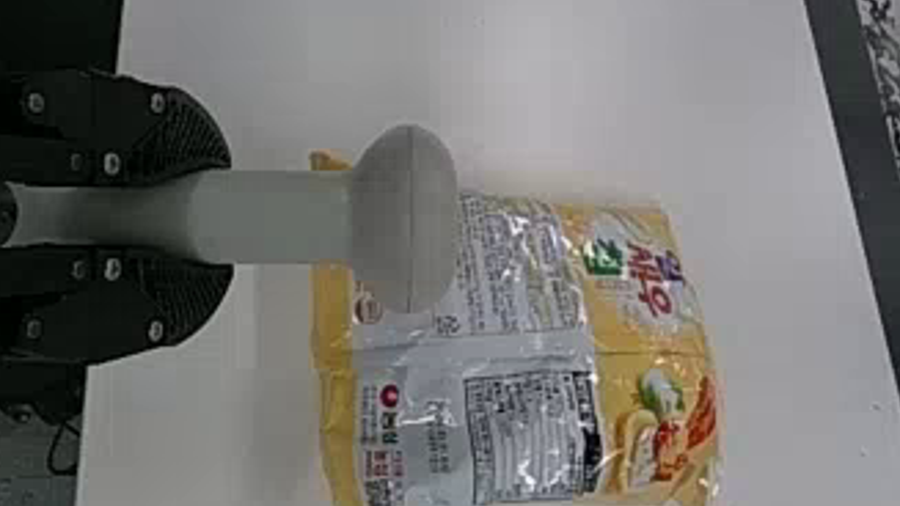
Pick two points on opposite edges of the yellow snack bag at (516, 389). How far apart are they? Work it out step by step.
Real span ≈ 14.2 cm
Endpoints: (500, 199), (526, 503)
Apparent span = √((526 - 500)² + (503 - 199)²) = 305 px
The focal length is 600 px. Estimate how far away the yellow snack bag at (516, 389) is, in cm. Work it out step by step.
Depth = focal length × real span / apparent span = 600 × 14.2 / 305 = 27.9 cm
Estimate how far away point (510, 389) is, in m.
0.273
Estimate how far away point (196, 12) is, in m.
0.326
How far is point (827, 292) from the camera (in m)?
0.485
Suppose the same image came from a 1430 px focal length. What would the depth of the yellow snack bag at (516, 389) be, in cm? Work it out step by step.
Depth = focal length × real span / apparent span = 1430 × 14.2 / 305 = 66.6 cm
